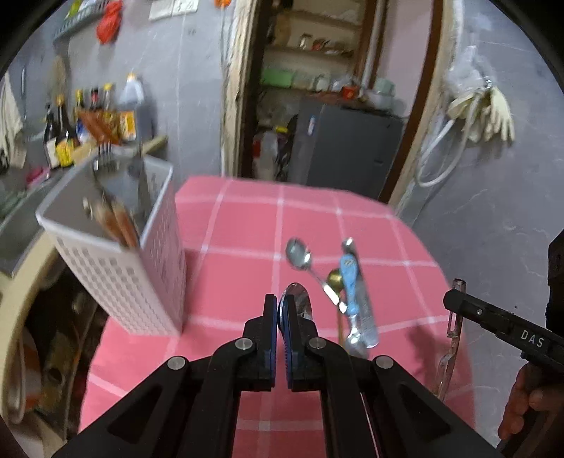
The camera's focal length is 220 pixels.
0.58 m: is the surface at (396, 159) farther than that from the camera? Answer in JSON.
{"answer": true}
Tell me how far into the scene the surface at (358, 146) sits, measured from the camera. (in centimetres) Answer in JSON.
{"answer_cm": 100.8}
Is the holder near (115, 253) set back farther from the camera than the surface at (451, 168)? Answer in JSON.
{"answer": false}
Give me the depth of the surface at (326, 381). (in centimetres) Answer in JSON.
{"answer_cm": 6.0}
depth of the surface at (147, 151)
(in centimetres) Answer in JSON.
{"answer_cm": 52.3}
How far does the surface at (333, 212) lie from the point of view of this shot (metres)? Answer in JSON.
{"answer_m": 0.365}
